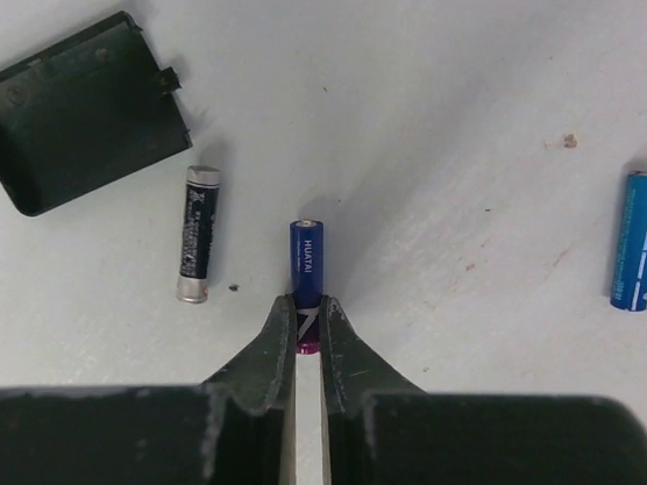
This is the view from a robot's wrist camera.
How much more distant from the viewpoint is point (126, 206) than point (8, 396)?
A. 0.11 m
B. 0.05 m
A
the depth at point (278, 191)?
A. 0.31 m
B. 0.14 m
B
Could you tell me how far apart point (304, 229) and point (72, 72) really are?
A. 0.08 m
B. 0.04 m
A
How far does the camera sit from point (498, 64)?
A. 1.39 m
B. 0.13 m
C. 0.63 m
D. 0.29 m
B
